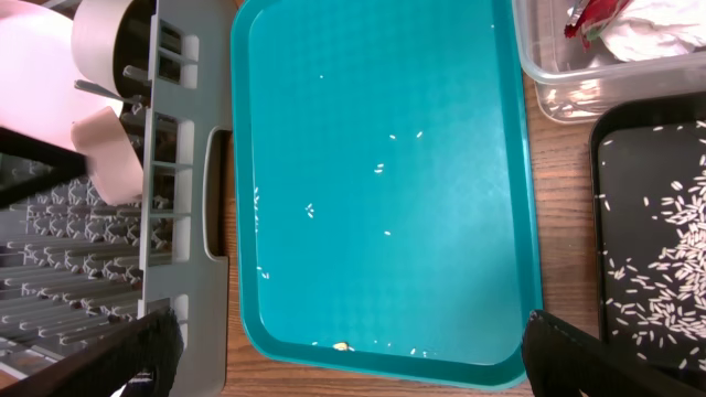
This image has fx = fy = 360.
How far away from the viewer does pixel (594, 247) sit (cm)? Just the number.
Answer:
26.5
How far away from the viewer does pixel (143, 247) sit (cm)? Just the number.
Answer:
34.8
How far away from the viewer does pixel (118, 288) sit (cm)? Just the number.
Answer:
48.6
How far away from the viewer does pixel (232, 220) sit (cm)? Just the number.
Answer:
43.1
